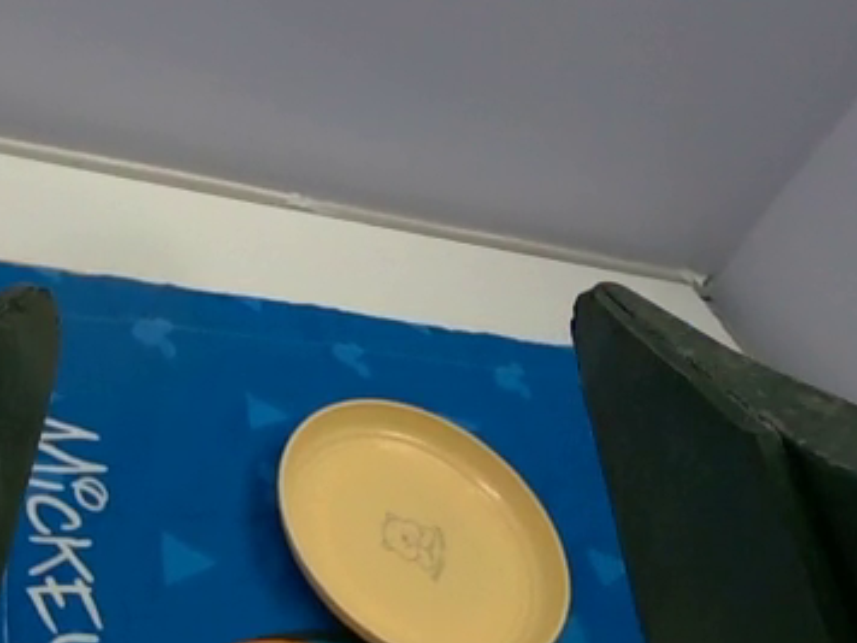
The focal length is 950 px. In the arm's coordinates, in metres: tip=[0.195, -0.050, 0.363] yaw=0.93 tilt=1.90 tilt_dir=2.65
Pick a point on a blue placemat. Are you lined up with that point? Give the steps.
Blue placemat: pixel (150, 564)
Spot straight below the gripper: below the image
Error right in the image ≈ 0.038 m
Error up in the image ≈ 0.215 m
Image right, in the arm's axes = (cos(yaw), sin(yaw)) = (cos(0.93), sin(0.93)) = (0.598, 0.802)
Image up, in the arm's axes = (-sin(yaw), cos(yaw)) = (-0.802, 0.598)
Move = error right · image right + error up · image up = 0.038 · (0.598, 0.802) + 0.215 · (-0.802, 0.598) = (-0.150, 0.159) m
New position = tip + move = (0.195, -0.050) + (-0.150, 0.159) = (0.045, 0.109) m
Length of the move = √((-0.150)² + 0.159²) = 0.219 m
Lined up (within 0.02 m)? 0.219 ≥ 0.02, so no
